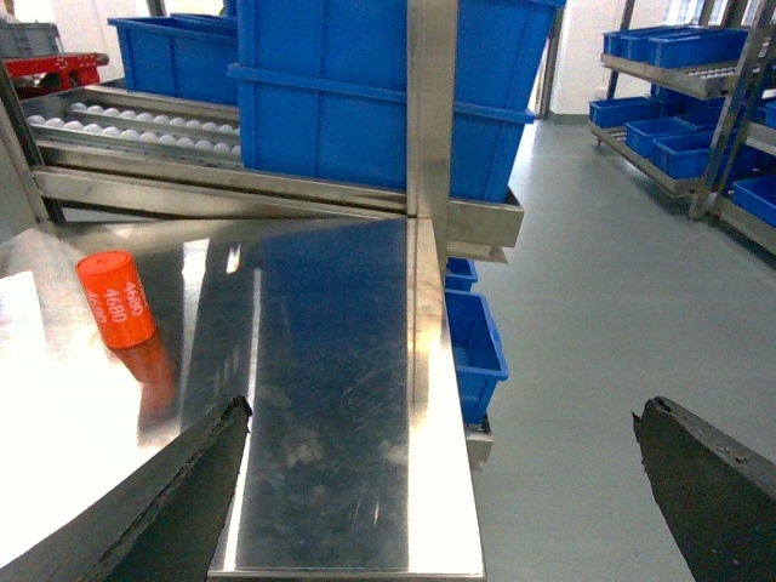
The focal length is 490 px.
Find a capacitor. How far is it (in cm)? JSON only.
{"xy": [115, 302], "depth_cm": 44.3}
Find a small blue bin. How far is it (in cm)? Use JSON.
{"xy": [473, 346], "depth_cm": 131.4}
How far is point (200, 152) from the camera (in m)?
0.948
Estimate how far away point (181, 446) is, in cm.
8.5
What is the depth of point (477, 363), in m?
1.266
